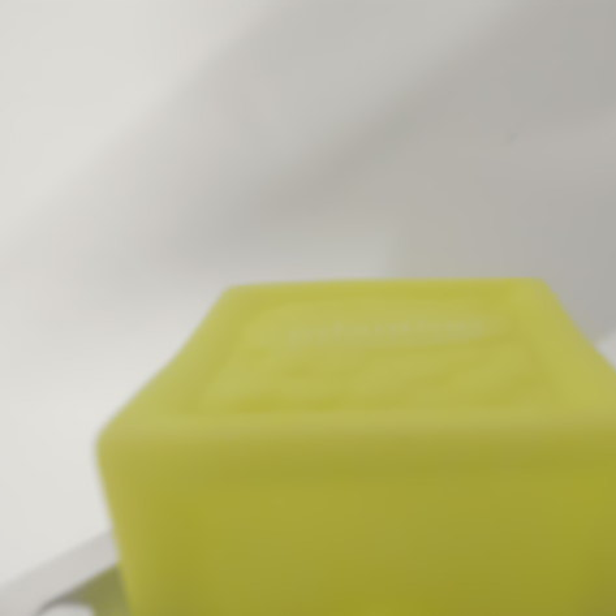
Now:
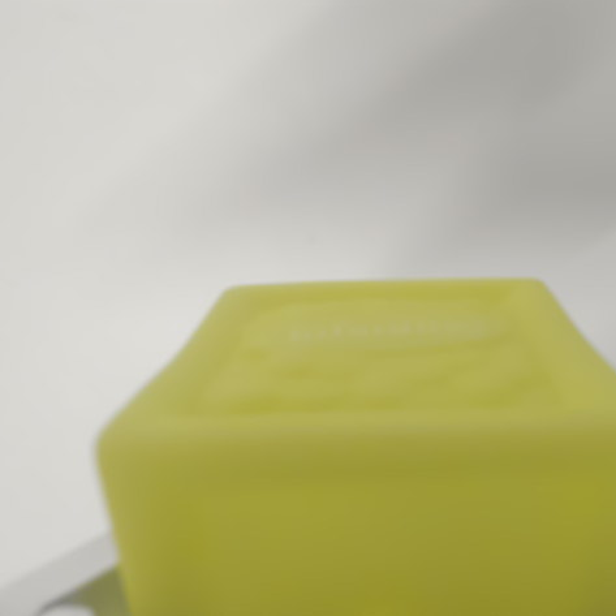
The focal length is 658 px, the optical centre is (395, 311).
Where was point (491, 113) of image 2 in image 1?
[531, 117]
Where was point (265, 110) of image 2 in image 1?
[207, 112]
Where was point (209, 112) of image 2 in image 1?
[127, 115]
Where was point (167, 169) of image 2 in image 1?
[71, 196]
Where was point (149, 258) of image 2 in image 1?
[50, 318]
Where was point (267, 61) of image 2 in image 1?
[209, 42]
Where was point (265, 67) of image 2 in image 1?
[206, 50]
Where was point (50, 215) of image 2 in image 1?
out of view
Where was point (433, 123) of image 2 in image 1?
[447, 130]
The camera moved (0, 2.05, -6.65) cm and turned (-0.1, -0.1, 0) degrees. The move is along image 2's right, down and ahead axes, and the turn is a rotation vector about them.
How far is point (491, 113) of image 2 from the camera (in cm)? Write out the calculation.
Match in image 1: (531, 117)
Lens distortion: small
With the camera's turn undone = (531, 117) rotated by (0.1, 0.1, 0) degrees = (532, 116)
Disparity in x = 532 - 491 = 41 px
Pixels from centre = 532 - 395 = 137 px
Depth = (focal length * move right - pixels from centre * move ahead) / disparity = (658 * 0 - 137 * (-6.65)) / 41 = (0 - (-911.05)) / 41 = 911.05 / 41 = 22.2 cm
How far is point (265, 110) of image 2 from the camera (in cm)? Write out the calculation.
Match in image 1: (207, 112)
Lens distortion: small
With the camera's turn undone = (207, 112) rotated by (0.1, 0.1, 0) degrees = (208, 111)
Disparity in x = 208 - 265 = -57 px
Pixels from centre = 208 - 395 = -187 px
Depth = (focal length * move right - pixels from centre * move ahead) / disparity = (658 * 0 - (-187) * (-6.65)) / (-57) = (0 - 1243.55) / (-57) = -1243.55 / (-57) = 21.8 cm
